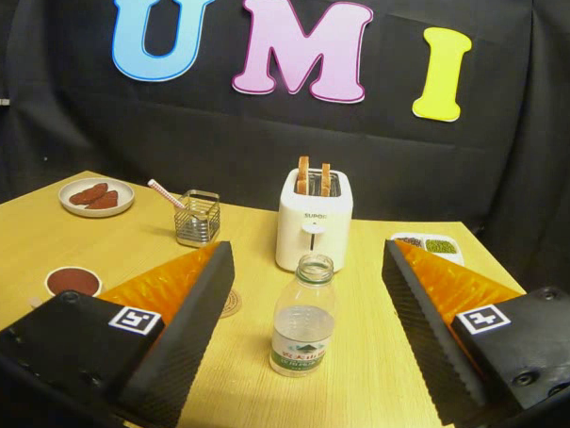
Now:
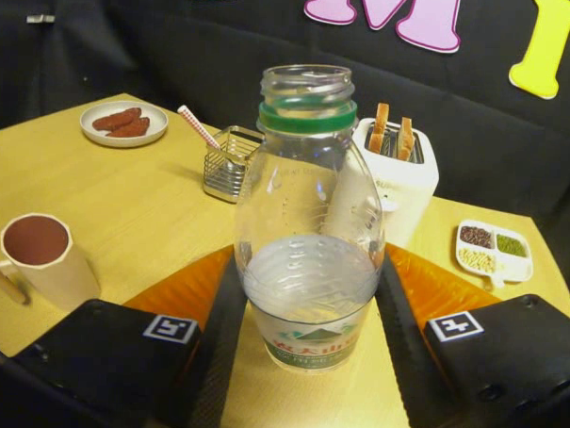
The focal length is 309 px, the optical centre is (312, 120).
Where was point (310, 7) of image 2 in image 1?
[237, 81]
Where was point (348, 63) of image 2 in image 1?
[275, 125]
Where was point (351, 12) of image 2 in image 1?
[271, 82]
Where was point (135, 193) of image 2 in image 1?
[125, 251]
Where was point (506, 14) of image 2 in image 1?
[402, 58]
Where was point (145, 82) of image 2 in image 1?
[103, 159]
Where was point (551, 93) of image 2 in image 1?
[454, 116]
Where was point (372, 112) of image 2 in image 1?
[296, 164]
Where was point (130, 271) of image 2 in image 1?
hidden
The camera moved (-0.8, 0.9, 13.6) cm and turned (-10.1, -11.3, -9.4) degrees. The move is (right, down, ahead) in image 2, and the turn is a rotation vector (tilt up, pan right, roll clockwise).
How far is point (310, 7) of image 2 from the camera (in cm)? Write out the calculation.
Same point in image 1: (237, 81)
Lens distortion: too large to triangulate
Estimated depth ≈ 63.0 cm
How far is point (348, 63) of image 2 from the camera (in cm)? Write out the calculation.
Same point in image 1: (275, 125)
Lens distortion: too large to triangulate
Estimated depth ≈ 64.9 cm
